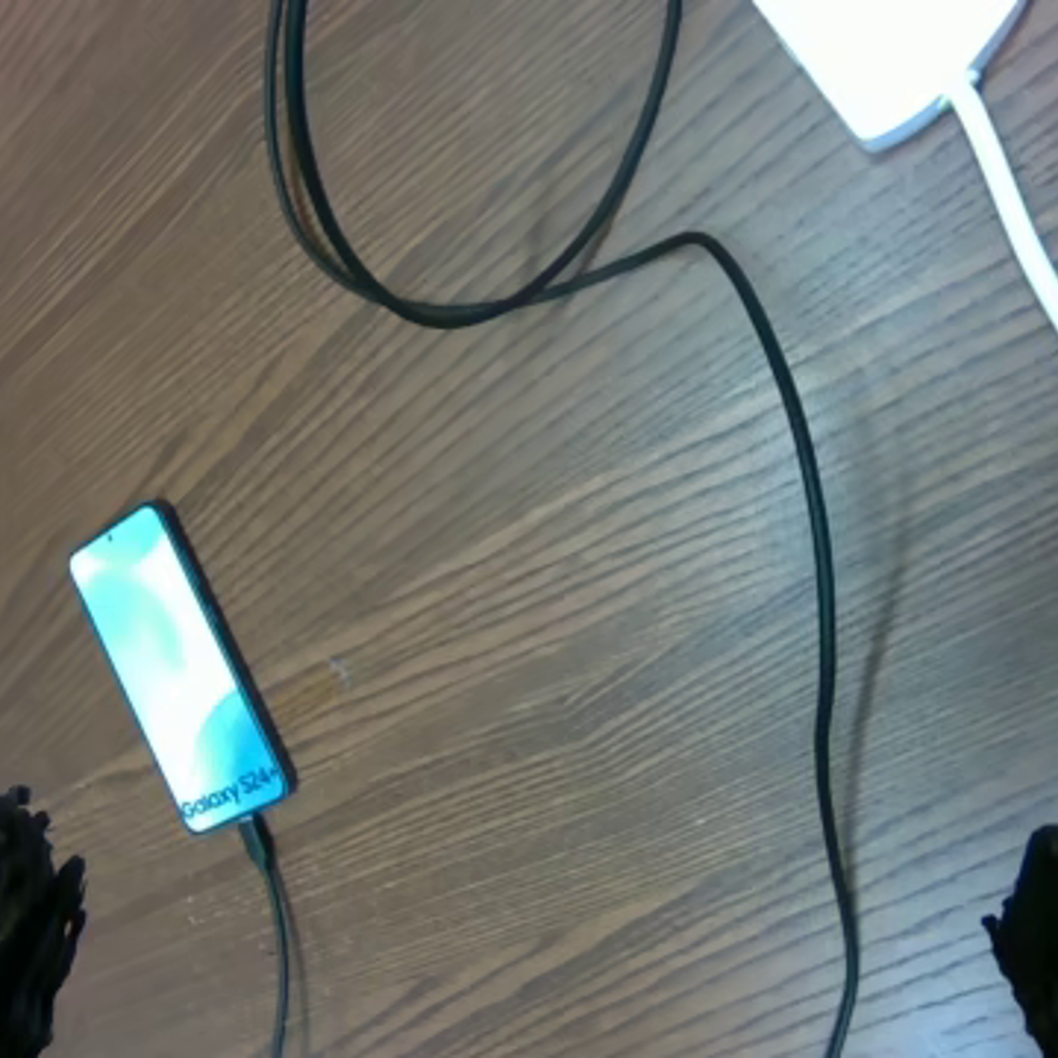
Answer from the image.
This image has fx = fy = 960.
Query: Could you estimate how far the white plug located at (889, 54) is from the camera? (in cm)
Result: roughly 29.4 cm
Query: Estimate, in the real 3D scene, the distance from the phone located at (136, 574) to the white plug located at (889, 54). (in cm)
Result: roughly 39.5 cm
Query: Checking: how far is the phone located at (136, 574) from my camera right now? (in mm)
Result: roughly 469 mm
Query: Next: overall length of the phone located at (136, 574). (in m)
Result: roughly 0.158 m
